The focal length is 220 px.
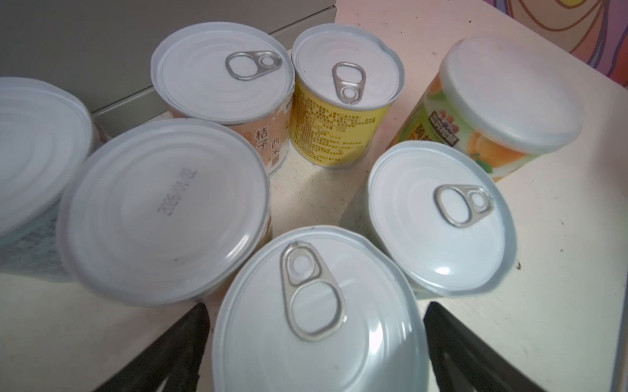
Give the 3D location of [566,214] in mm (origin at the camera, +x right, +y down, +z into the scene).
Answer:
(227, 18, 198)

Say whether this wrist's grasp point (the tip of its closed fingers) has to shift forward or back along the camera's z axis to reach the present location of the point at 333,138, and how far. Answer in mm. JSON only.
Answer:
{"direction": "forward", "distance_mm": 55}

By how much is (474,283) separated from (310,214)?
0.100 metres

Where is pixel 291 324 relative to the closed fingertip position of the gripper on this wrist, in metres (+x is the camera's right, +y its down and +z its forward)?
(-0.008, -0.008, -0.018)

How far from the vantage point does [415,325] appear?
83 mm

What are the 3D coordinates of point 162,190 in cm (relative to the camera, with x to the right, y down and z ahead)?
(-6.3, -0.1, 8.9)

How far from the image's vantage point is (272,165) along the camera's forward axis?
0.159m

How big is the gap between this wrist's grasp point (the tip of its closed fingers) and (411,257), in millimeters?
49

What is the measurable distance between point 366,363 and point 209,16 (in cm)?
21.5

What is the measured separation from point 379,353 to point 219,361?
0.178 ft

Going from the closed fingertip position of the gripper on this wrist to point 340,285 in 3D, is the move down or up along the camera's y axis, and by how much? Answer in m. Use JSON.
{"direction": "up", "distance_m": 0.017}

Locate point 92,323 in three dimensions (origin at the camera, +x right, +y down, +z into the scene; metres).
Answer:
(-0.118, 0.065, 0.115)

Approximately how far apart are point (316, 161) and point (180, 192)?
10.3cm

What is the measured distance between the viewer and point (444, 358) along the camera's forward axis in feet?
0.270

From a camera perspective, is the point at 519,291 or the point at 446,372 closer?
the point at 446,372

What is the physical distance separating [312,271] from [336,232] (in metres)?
0.019

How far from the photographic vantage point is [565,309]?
16.0 cm

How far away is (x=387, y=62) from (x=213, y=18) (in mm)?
130

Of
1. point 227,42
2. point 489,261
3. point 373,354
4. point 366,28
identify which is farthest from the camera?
point 366,28

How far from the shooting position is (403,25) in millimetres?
292

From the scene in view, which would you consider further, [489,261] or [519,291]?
[519,291]

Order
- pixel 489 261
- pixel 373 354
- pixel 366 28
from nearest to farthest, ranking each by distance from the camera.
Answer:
pixel 373 354 → pixel 489 261 → pixel 366 28

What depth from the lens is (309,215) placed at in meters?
0.160

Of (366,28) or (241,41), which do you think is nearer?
(241,41)

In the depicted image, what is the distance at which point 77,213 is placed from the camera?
0.263 feet

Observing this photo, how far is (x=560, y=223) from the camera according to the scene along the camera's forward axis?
19.2 cm

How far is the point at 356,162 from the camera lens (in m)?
0.182
